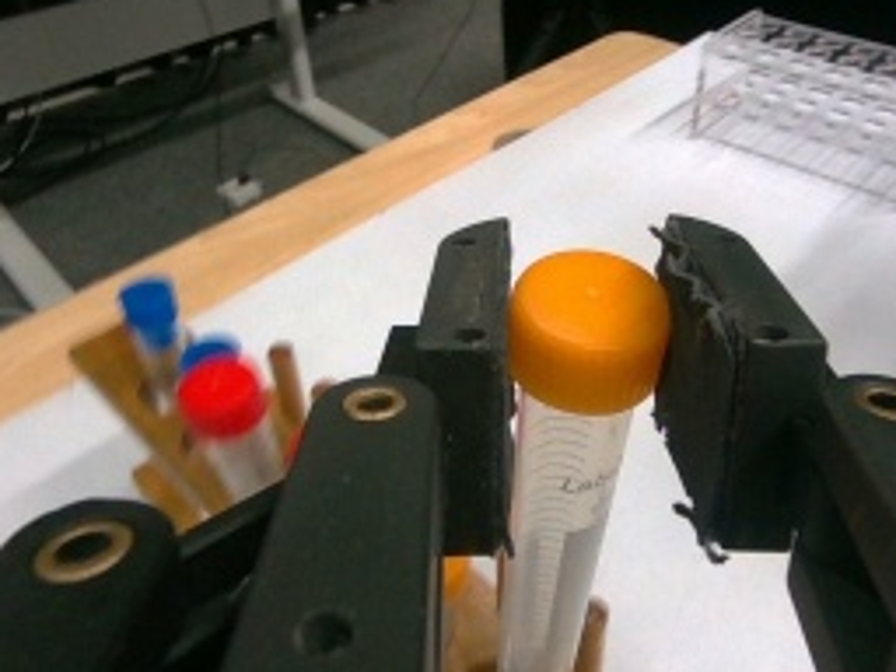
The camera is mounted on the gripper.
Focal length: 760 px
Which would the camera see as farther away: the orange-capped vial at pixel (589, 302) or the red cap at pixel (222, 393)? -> red cap
